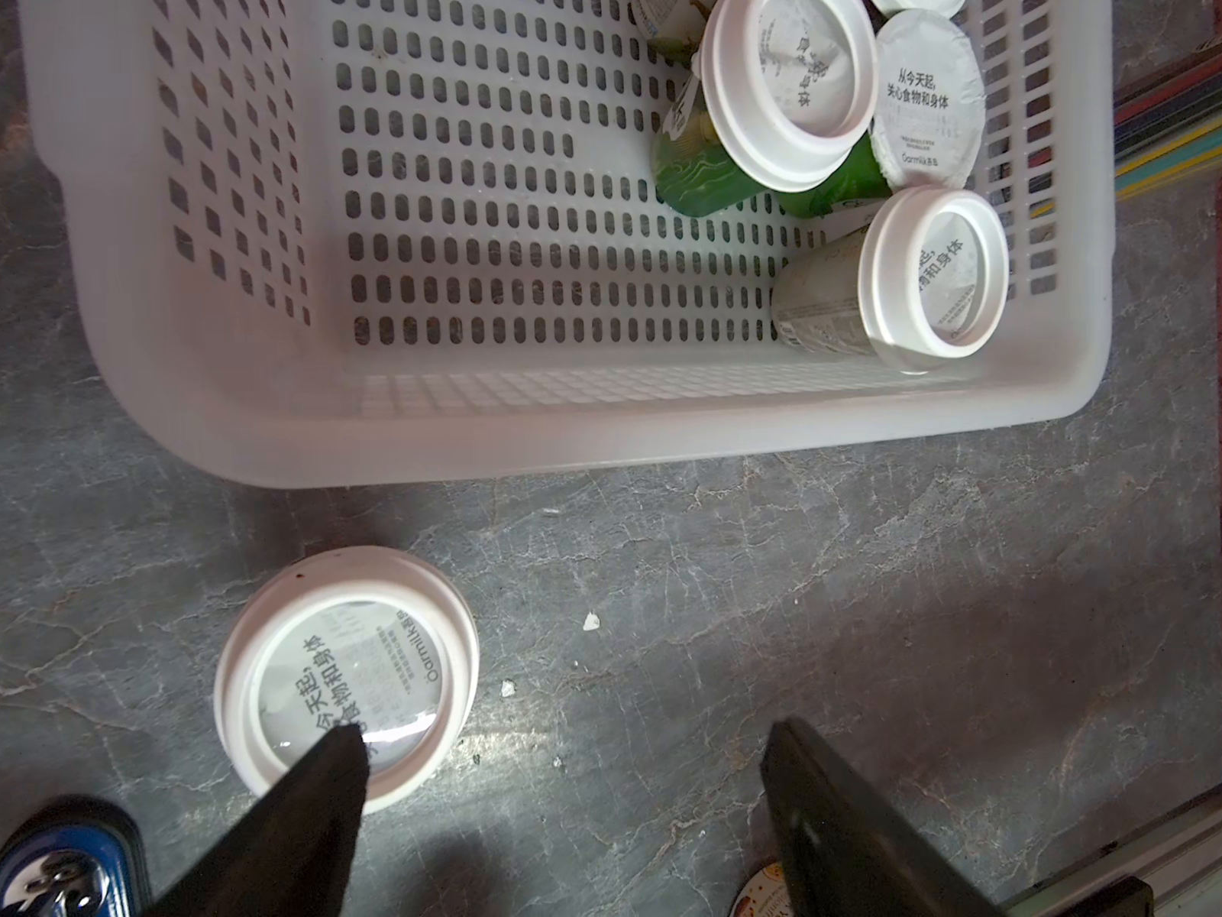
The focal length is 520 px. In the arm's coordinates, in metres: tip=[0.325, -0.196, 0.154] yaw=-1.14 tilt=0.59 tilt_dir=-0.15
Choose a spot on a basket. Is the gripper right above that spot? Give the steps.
Basket: at (552, 444)
Going straight down, the gripper lands at: (455, 581)
Error right in the image ~ 0.010 m
Error up in the image ~ 0.054 m
Image right, in the arm's axes = (cos(yaw), sin(yaw)) = (cos(-1.14), sin(-1.14)) = (0.418, -0.909)
Image up, in the arm's axes = (-sin(yaw), cos(yaw)) = (0.909, 0.418)
Move = error right * image right + error up * image up = 0.010 * (0.418, -0.909) + 0.054 * (0.909, 0.418) = (0.053, 0.013) m
Target = tip + move = (0.325, -0.196) + (0.053, 0.013) = (0.378, -0.183) m
Distance to move = sqrt(0.053**2 + 0.013**2) = 0.055 m
Lined up (within 0.02 m)? 0.055 >= 0.02, so no
